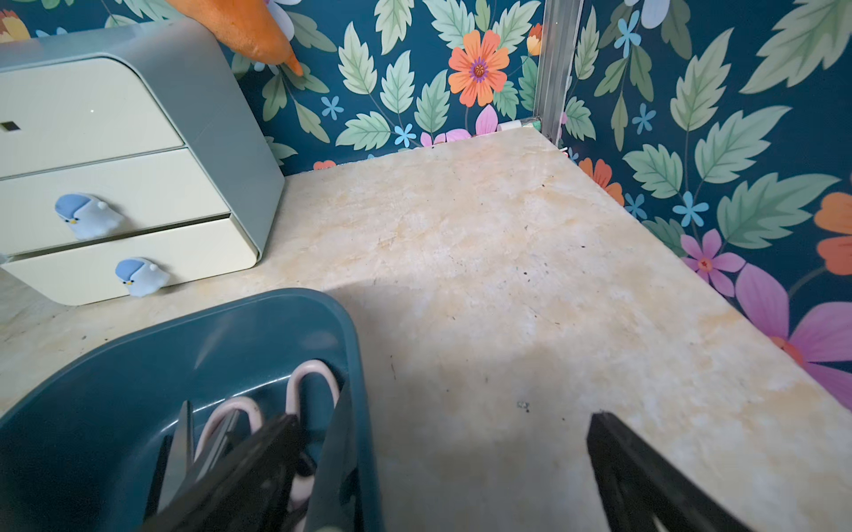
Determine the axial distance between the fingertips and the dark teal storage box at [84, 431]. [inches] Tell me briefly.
1.5 in ahead.
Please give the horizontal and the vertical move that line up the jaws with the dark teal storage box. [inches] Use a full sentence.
Move 7.2 in to the left and 2.1 in down to align with the dark teal storage box.
